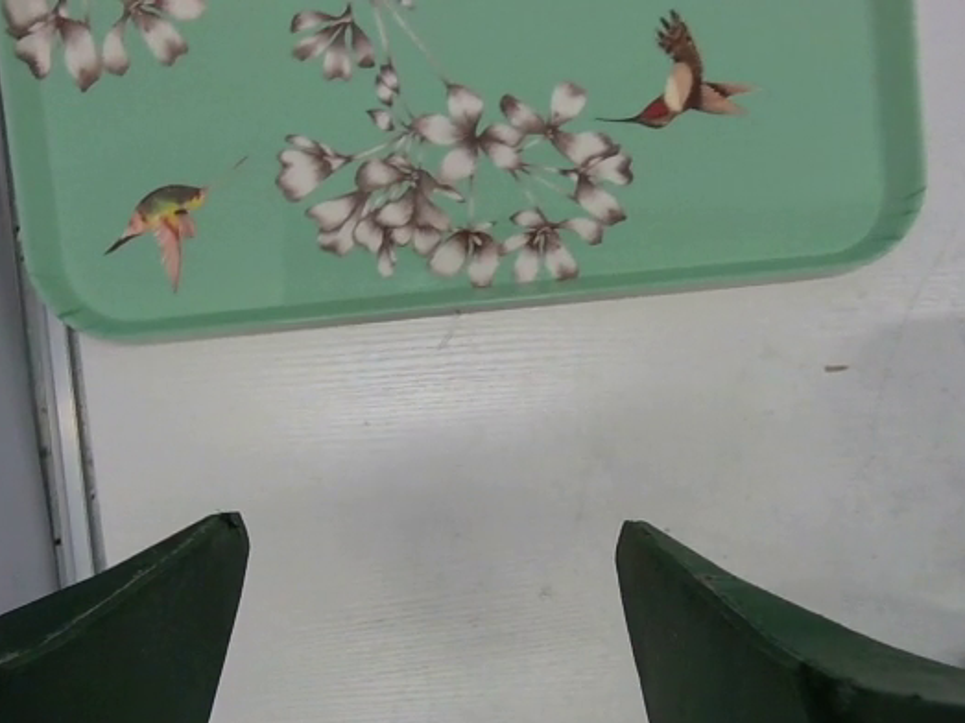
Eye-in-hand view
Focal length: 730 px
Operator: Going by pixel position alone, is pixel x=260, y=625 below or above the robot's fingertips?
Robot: below
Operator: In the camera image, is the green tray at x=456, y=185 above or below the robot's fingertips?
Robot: above
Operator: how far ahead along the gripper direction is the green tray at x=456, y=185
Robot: 254 mm
